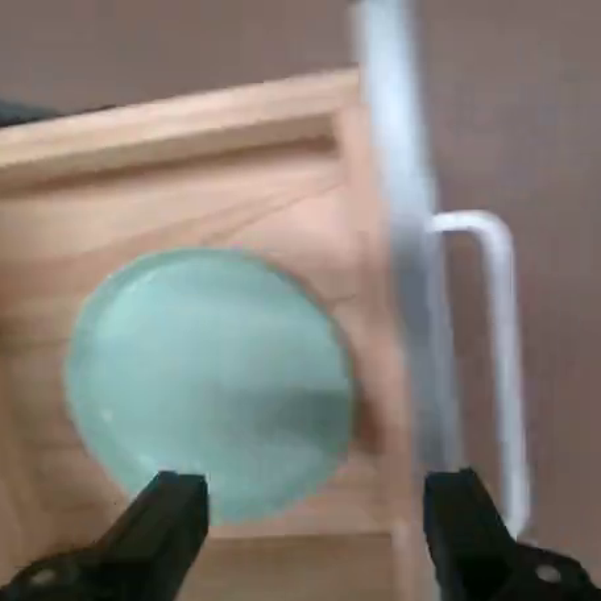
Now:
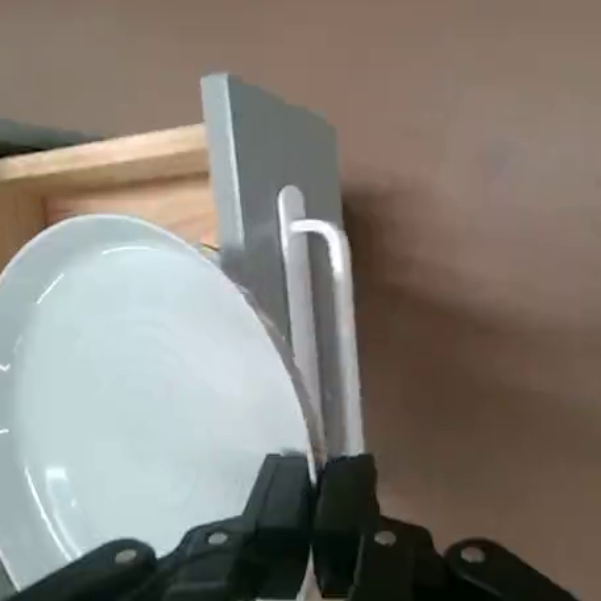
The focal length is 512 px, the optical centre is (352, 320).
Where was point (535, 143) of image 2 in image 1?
[564, 104]
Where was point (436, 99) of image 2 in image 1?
[450, 54]
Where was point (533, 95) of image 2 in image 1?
[560, 50]
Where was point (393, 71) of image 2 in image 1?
hidden
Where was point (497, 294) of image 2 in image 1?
[526, 273]
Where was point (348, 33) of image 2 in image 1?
out of view
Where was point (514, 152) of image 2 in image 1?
[541, 115]
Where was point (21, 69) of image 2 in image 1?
out of view
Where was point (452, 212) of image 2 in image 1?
[473, 186]
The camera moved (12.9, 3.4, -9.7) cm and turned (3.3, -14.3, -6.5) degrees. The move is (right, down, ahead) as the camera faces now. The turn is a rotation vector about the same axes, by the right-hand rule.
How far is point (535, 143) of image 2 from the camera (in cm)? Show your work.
In image 1: (564, 104)
Lens distortion: small
With the camera's turn undone = (564, 104) rotated by (-3.3, 14.3, 6.5) degrees = (754, 143)
Disparity in x = 754 - 535 = 219 px
Pixels from centre = 754 - 352 = 402 px
Depth = (focal length * move right - pixels from centre * move ahead) / disparity = (512 * 12.9 - 402 * (-9.7)) / 219 = (6604.8 - (-3899.4)) / 219 = 10504.2 / 219 = 48.0 cm
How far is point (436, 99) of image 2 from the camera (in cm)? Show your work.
In image 1: (450, 54)
Lens distortion: small
With the camera's turn undone = (450, 54) rotated by (-3.3, 14.3, 6.5) degrees = (618, 89)
Disparity in x = 618 - 436 = 182 px
Pixels from centre = 618 - 352 = 266 px
Depth = (focal length * move right - pixels from centre * move ahead) / disparity = (512 * 12.9 - 266 * (-9.7)) / 182 = (6604.8 - (-2580.2)) / 182 = 9185 / 182 = 50.5 cm
